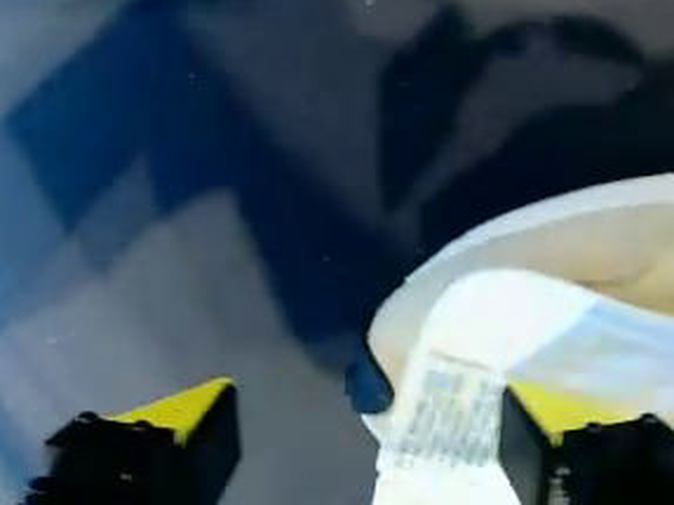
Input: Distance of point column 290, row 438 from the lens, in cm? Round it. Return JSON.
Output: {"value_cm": 21}
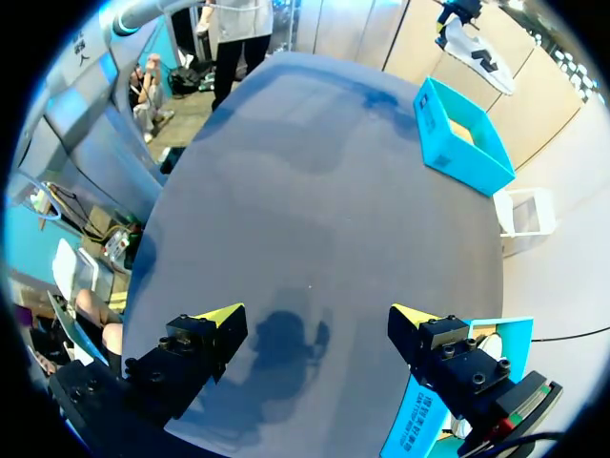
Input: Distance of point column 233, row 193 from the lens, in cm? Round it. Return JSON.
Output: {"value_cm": 39}
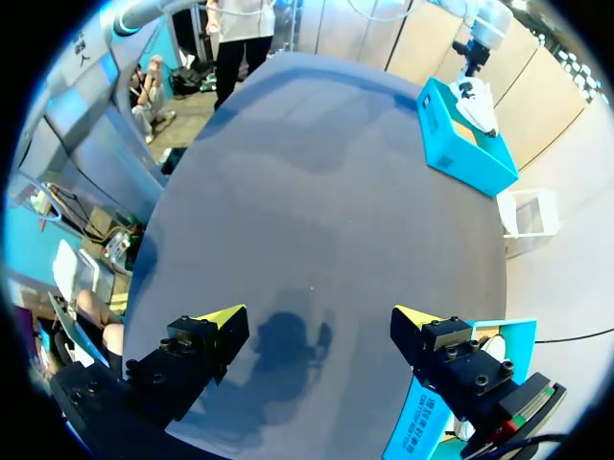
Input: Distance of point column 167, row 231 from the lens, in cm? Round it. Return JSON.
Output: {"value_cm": 35}
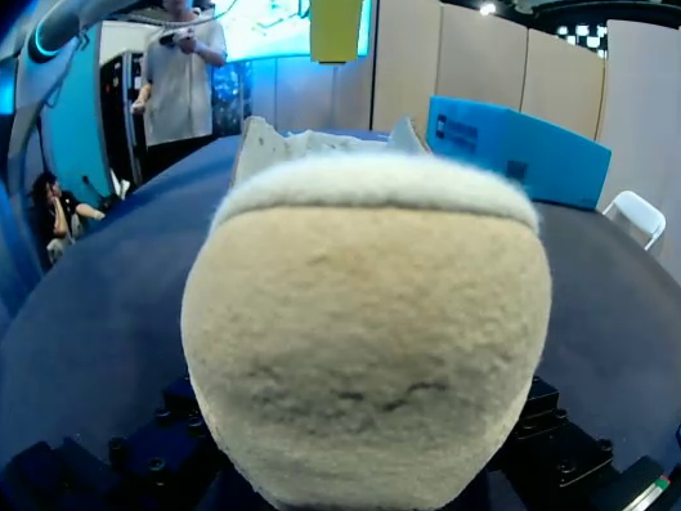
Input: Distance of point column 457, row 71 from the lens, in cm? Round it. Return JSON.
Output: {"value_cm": 175}
